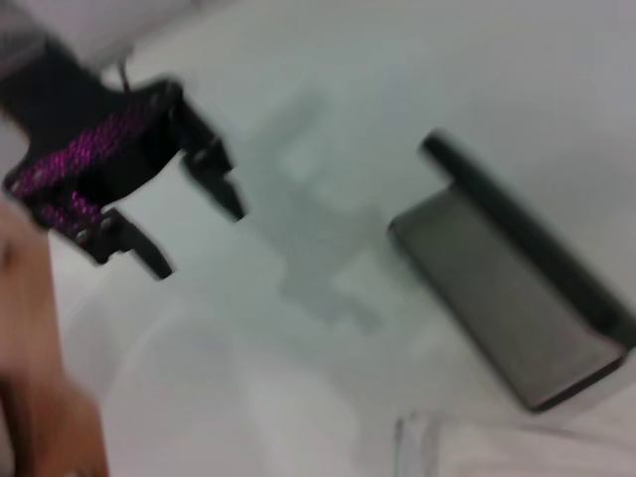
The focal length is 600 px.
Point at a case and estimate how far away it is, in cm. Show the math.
Position in the image: (517, 309)
Edge pixels: (421, 203), (598, 379)
Apparent span = sqrt((598 - 421)**2 + (379 - 203)**2) = 250 px
Actual span ~ 16.8 cm
Depth = focal length * actual span / apparent span = 600 * 16.8 / 250 = 40.3 cm
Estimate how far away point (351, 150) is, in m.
0.499
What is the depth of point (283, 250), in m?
0.463
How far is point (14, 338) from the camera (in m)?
1.359
